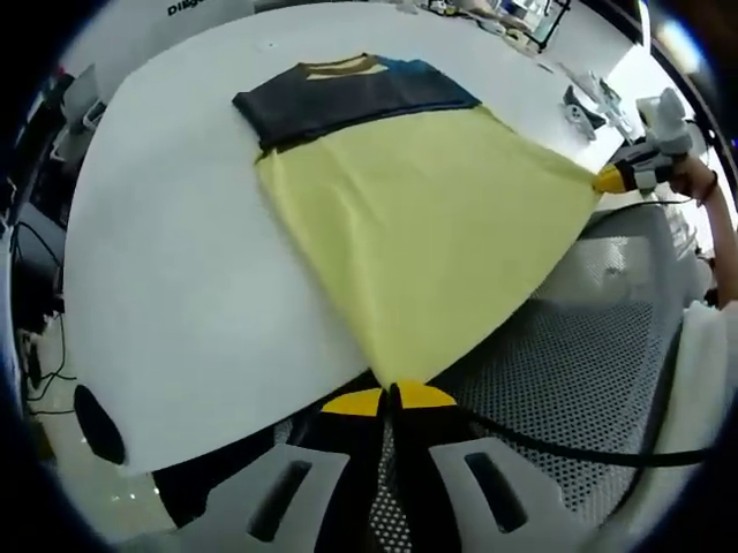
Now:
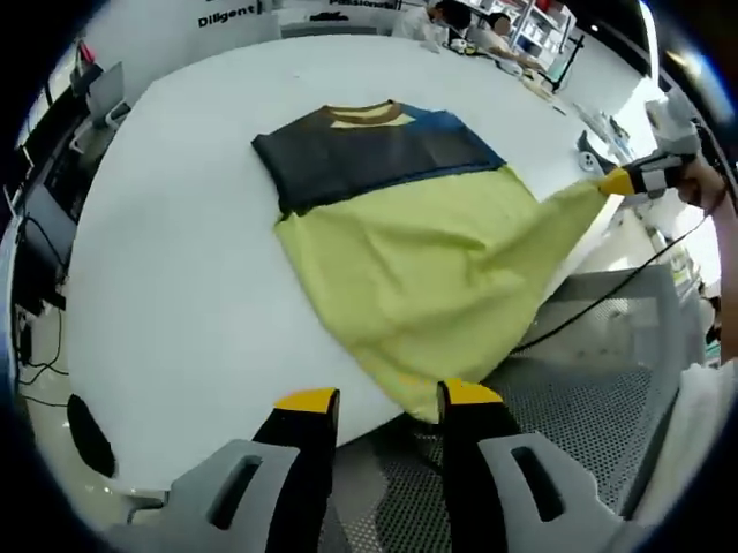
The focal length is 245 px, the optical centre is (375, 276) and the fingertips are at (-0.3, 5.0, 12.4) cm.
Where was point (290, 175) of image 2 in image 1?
[269, 117]
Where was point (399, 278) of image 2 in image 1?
[377, 204]
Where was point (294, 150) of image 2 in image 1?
[272, 97]
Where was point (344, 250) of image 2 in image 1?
[321, 180]
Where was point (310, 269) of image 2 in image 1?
[290, 198]
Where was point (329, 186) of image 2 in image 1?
[304, 124]
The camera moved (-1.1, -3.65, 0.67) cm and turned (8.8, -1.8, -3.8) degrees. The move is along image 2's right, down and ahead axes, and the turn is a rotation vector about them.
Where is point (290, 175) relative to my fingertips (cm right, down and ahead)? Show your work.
In image 1: (269, 117)
Lens distortion: too large to triangulate
Estimated depth ≈ 23.0 cm
Right of the camera ≈ -8.9 cm
Down from the camera ≈ -10.5 cm
From the fingertips = (right, down, depth) − fingertips = (-8.9, -10.5, 23.0) − (-0.3, 5.0, 12.4) = (-8.6, -15.5, 10.6) cm
Would the fingertips close on that exact spot? no
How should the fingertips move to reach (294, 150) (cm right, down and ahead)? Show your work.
In image 1: (272, 97)
Lens distortion: too large to triangulate
Estimated depth ≈ 25.1 cm
Right of the camera ≈ -9.5 cm
Down from the camera ≈ -14.9 cm
From the fingertips = (right, down, depth) − fingertips = (-9.5, -14.9, 25.1) − (-0.3, 5.0, 12.4) = (-9.2, -19.9, 12.7) cm
Would the fingertips close on that exact spot? no
